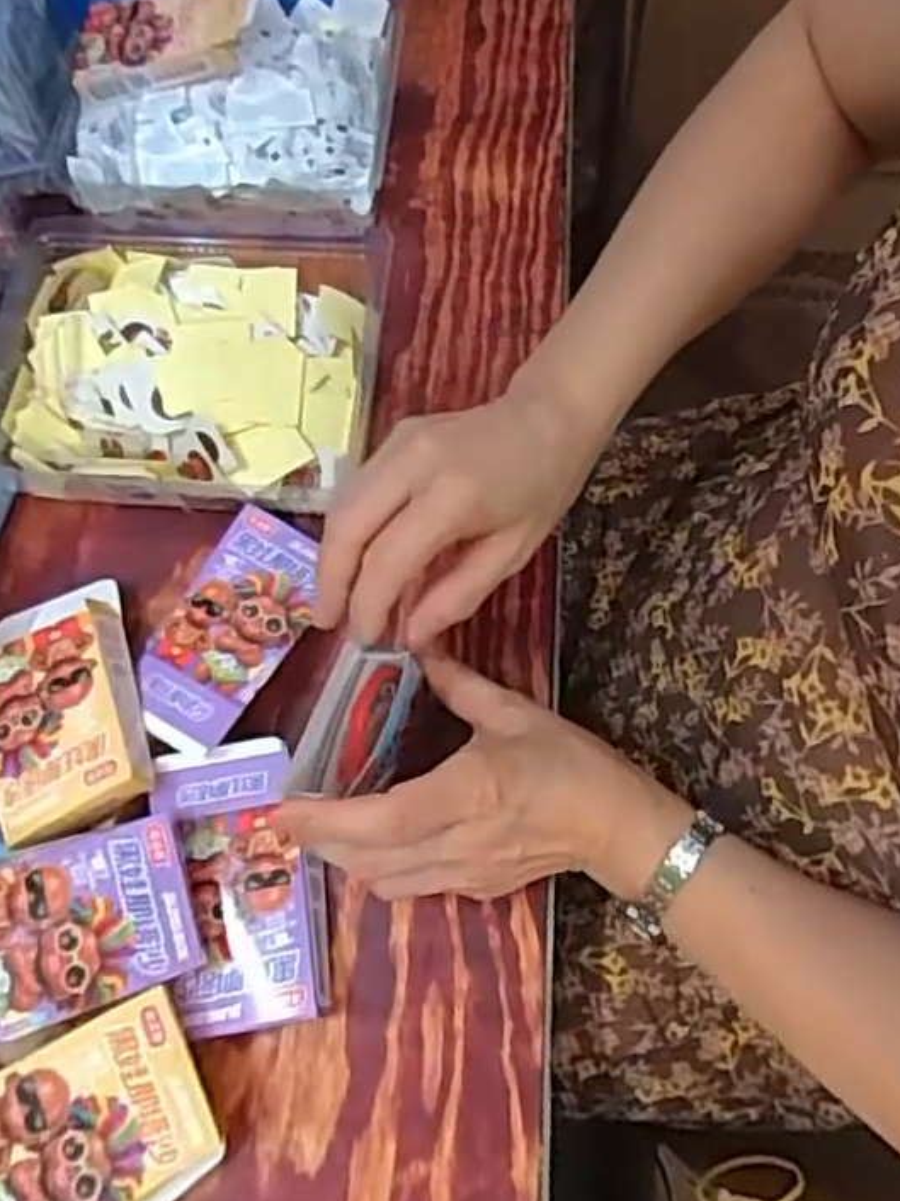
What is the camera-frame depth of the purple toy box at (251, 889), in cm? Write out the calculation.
Edge pixels: (226, 745), (260, 1031)
Actual size across the line of sight ~ 13.3 cm
Apparent size = sqrt((260 - 226)**2 + (1031 - 745)**2) = 288 px
Focal length ~ 990 px
Depth = focal length * actual size / apparent size = 990 * 13.3 / 288 = 45.7 cm
